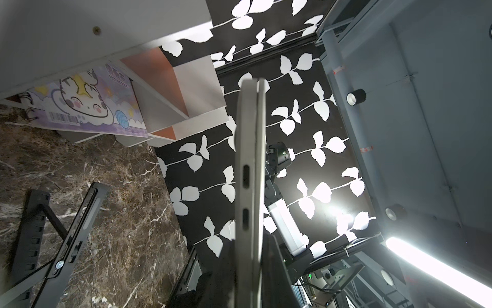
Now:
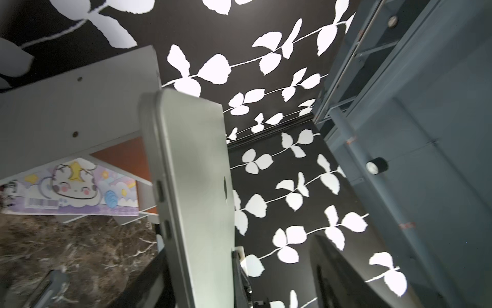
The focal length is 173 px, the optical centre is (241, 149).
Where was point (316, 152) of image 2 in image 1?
[313, 79]
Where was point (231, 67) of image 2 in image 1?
out of view
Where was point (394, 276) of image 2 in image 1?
[357, 184]
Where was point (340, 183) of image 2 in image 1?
[330, 110]
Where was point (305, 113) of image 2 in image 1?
[308, 33]
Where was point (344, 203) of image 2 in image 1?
[330, 129]
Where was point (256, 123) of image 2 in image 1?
[256, 42]
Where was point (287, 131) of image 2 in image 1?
[287, 54]
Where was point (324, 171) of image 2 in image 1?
[318, 99]
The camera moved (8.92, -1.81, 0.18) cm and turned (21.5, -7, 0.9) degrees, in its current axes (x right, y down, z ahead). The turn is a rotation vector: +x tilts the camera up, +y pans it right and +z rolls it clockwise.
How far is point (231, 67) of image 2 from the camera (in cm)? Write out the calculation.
In image 1: out of view, so can't triangulate
Estimated depth ≈ 54.0 cm
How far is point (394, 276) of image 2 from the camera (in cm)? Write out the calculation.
In image 1: (357, 184)
Lens distortion: small, but non-square pixels can throw off triangulation
Estimated depth ≈ 67.4 cm
